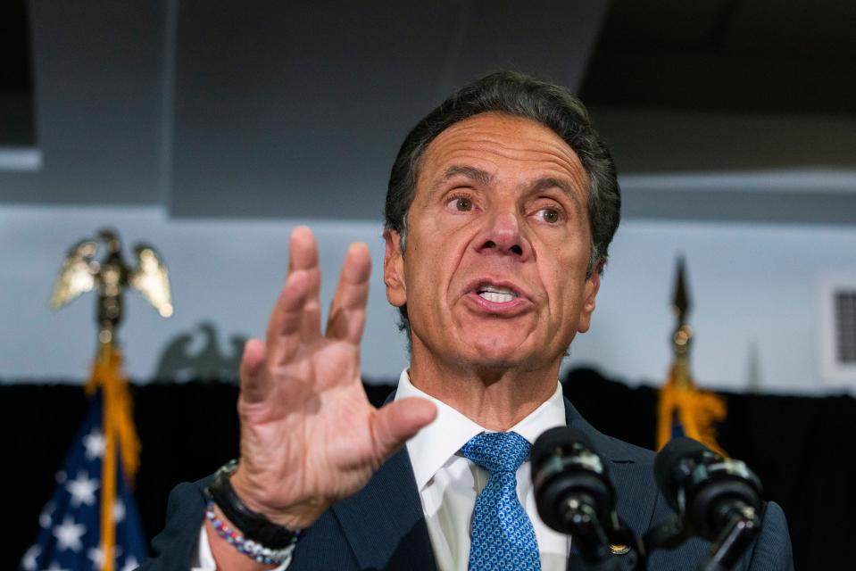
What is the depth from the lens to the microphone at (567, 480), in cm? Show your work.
Edges: (566, 426), (566, 534)
Real size across the view ≈ 6.1 cm
Size in the image = 534 − 426 = 108 px
Focal length ≈ 2100 px
Depth = focal length × real size ÷ size in the image = 2100 × 6.1 ÷ 108 = 118.6 cm
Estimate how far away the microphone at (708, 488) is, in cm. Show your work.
Edges: (656, 483), (761, 483)
Real size across the view ≈ 5.9 cm
Size in the image = 761 − 656 = 105 px
Depth = focal length × real size ÷ size in the image = 2100 × 5.9 ÷ 105 = 118.0 cm
